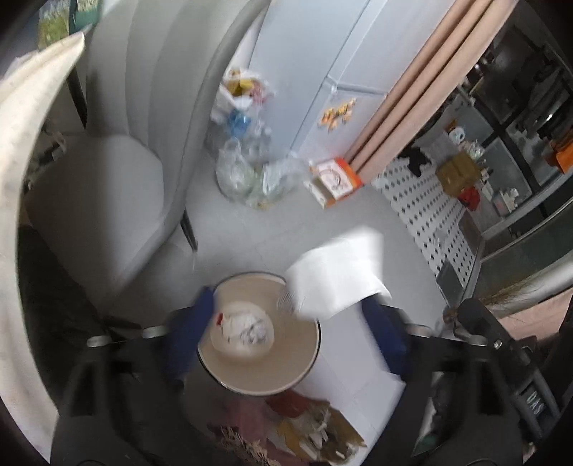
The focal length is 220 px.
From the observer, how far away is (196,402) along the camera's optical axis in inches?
21.48

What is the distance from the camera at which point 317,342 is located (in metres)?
0.39

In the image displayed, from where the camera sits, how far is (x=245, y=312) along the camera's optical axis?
0.58m

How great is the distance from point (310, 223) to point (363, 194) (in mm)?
465

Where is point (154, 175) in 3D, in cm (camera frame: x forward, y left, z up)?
(40.7, 28.6, 11.9)

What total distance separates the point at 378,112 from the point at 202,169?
91.3cm

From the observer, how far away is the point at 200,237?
2.718ft

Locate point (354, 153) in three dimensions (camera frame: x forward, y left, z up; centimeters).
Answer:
(117.6, -39.0, 43.7)

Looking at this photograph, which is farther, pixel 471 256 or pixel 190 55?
pixel 471 256

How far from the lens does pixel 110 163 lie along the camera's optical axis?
0.38 m

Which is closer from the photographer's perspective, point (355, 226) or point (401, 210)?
point (355, 226)

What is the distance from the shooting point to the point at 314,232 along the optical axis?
3.356 ft

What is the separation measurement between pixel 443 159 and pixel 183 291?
2799 mm

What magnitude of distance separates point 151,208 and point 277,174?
51.8cm

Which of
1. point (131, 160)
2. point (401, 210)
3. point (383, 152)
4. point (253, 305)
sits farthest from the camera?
point (401, 210)

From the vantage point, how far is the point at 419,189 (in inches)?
63.73

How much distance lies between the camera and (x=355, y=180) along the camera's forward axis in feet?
3.74
